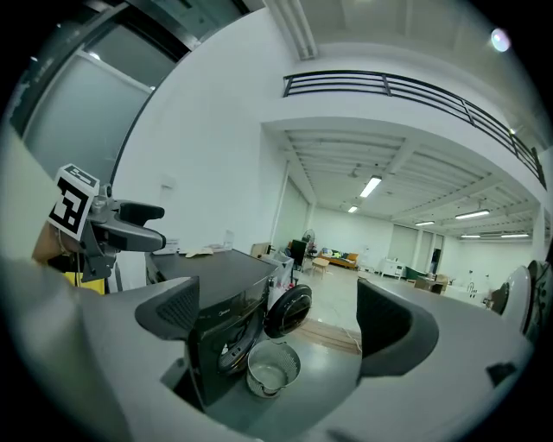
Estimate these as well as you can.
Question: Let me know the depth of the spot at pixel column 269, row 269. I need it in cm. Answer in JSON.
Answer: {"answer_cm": 71}

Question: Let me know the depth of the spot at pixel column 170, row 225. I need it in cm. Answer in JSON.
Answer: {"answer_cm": 83}

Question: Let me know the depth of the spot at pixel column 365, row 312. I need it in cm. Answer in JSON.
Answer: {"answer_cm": 6}

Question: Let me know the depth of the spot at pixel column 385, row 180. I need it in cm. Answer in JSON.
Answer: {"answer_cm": 232}

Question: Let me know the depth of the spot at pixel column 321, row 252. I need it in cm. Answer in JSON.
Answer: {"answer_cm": 569}

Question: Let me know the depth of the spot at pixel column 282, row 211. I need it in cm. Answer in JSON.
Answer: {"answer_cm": 314}

